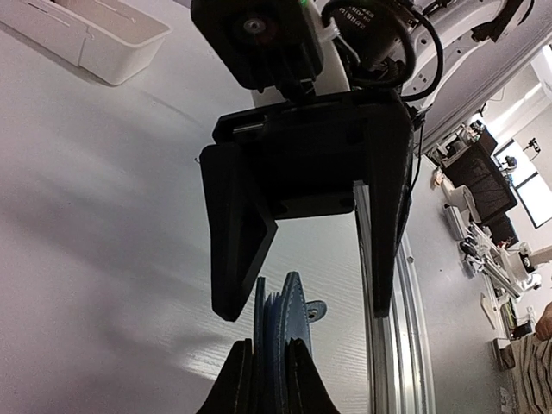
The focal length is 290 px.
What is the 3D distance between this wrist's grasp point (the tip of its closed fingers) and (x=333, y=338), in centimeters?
20.7

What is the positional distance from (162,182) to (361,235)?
27.7 cm

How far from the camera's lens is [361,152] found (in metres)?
0.134

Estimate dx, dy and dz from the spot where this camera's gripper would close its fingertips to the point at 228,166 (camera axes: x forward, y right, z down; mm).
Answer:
(43, -18, -69)

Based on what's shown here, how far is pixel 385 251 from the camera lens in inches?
3.91

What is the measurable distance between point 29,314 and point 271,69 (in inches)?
7.96

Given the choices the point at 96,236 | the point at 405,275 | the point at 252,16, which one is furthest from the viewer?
the point at 405,275

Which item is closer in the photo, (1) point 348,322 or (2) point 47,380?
(2) point 47,380

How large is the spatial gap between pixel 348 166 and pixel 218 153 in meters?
0.065

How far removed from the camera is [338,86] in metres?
0.166

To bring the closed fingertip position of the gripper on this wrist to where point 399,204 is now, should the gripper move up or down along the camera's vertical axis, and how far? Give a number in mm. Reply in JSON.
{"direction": "up", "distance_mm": 52}

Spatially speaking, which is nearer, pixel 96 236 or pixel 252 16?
pixel 252 16

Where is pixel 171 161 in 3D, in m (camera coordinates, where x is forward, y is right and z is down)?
(0.281, -0.096, -0.040)

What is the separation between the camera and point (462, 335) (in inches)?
15.95

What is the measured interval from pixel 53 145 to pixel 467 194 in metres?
0.964

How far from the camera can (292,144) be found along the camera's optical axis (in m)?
0.140

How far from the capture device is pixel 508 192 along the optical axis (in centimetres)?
139.4

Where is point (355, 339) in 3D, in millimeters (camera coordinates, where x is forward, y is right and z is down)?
(285, 94, 148)

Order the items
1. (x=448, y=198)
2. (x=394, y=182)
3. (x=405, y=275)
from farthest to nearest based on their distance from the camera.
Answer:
1. (x=448, y=198)
2. (x=405, y=275)
3. (x=394, y=182)

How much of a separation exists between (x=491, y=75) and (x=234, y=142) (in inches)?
32.42

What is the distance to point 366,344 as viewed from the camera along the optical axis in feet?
0.952

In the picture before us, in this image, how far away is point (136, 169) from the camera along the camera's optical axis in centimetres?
25.1

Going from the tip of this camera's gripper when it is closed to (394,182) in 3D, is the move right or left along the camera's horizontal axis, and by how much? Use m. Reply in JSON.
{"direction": "right", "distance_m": 0.049}

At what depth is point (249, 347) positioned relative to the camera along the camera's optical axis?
8.3 centimetres

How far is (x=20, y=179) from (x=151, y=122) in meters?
0.153

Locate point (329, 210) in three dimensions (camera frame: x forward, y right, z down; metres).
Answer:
(0.165, 0.035, 0.005)

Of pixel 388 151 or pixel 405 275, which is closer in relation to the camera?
pixel 388 151
